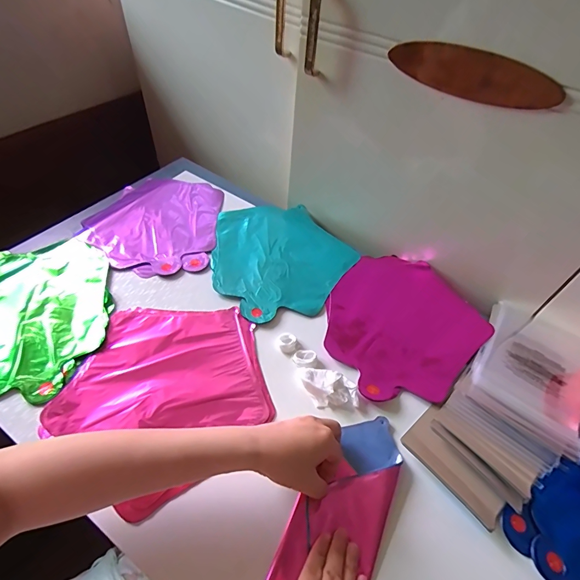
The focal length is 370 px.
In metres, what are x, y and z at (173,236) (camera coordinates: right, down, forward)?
(-0.195, -0.090, 0.611)

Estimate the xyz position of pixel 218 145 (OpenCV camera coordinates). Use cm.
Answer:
(-25.1, -50.8, 128.0)

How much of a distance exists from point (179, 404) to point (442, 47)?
51.9 cm

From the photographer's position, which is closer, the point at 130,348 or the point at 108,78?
the point at 130,348

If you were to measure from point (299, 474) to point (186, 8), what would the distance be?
40.69 inches

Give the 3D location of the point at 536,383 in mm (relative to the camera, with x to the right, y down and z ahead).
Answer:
(316, 120, 468)

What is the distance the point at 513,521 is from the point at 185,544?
1.103 feet

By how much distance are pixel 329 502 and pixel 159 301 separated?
0.344 metres

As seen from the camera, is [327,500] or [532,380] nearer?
[327,500]

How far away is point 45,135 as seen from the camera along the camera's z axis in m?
0.916

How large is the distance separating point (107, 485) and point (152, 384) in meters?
0.153

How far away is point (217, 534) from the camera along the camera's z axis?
0.368 meters

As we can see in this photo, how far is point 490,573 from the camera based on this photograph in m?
0.356

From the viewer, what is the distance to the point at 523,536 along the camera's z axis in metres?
0.375

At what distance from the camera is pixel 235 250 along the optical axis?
607 millimetres

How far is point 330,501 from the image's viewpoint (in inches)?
14.98

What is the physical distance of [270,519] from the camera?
0.374 metres

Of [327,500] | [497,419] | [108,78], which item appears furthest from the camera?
[108,78]

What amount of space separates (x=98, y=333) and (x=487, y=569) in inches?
19.73

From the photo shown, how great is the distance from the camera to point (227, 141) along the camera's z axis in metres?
1.268

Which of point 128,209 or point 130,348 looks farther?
point 128,209

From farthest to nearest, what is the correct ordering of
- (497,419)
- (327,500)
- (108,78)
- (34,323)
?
(108,78) > (34,323) > (497,419) > (327,500)

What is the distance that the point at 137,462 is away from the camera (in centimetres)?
30.7
